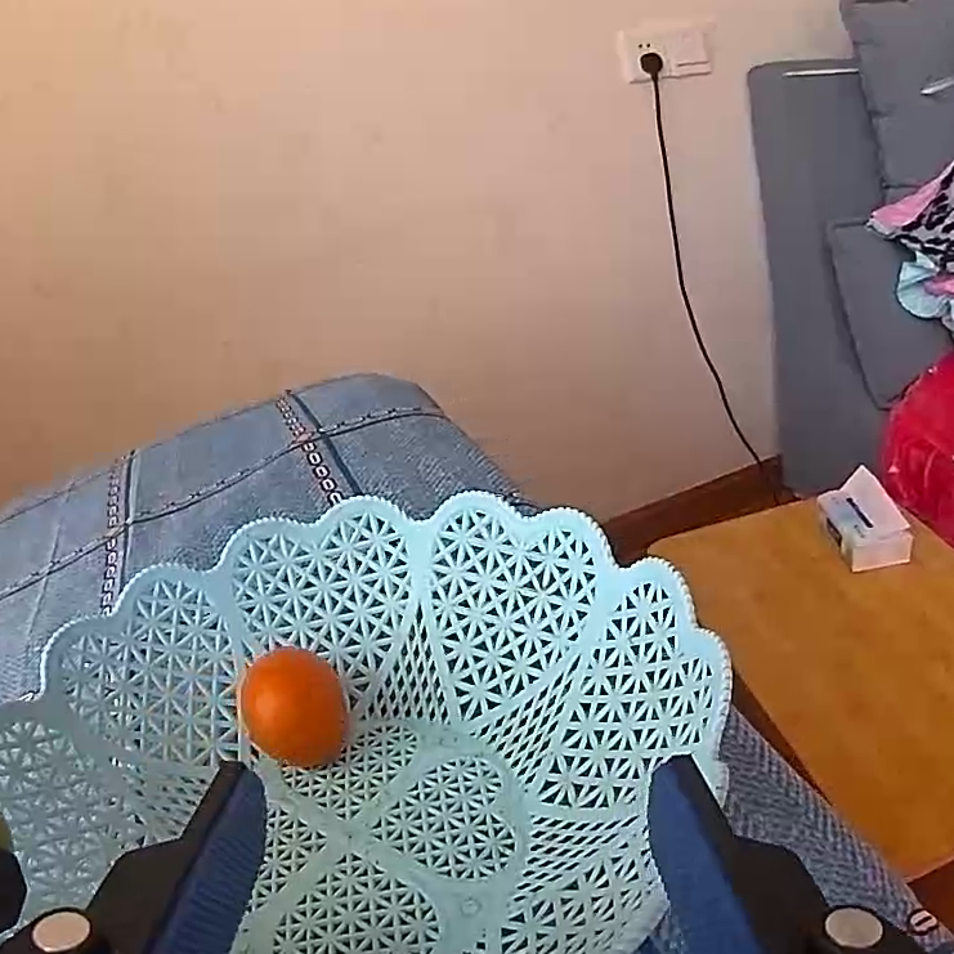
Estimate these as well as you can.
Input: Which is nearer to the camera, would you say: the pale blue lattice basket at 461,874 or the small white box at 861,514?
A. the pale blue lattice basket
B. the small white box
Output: A. the pale blue lattice basket
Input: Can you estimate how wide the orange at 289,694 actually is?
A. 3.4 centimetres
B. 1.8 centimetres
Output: A. 3.4 centimetres
